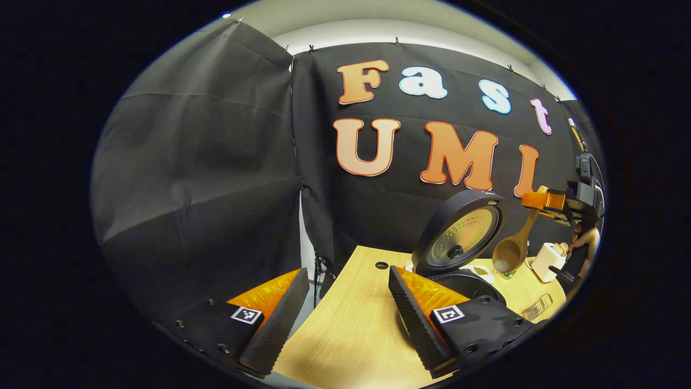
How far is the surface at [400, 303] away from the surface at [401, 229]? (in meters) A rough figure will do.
About 0.75 m.
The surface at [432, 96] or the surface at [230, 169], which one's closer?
The surface at [230, 169].
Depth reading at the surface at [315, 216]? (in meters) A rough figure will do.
About 1.03 m.
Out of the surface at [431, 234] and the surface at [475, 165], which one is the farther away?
The surface at [475, 165].
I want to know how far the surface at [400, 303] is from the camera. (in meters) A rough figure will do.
About 0.10 m.
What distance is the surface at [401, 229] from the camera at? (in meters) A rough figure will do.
About 0.81 m.
